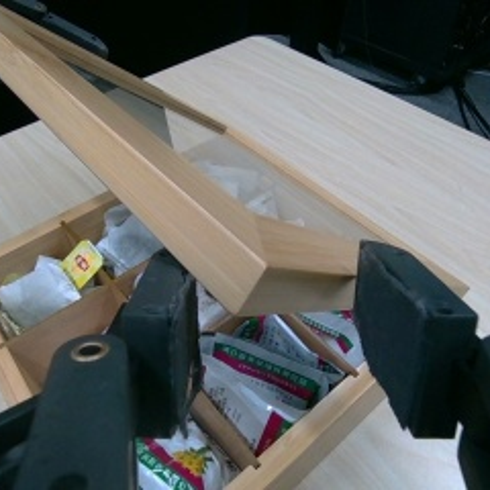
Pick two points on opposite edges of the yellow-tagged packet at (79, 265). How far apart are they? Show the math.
True size ≈ 2.4 cm
Edge pixels: (70, 275), (96, 249)
Size in the image = sqrt((96 - 70)^2 + (275 - 249)^2) = 37 px
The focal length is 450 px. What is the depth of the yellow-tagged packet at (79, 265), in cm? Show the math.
Depth = focal length * true size / size in the image = 450 * 2.4 / 37 = 29.2 cm
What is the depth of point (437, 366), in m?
0.07
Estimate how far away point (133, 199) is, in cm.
9.3
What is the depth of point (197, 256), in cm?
8.5
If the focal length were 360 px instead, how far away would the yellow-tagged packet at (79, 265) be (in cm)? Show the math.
Depth = focal length * true size / size in the image = 360 * 2.4 / 37 = 23.4 cm
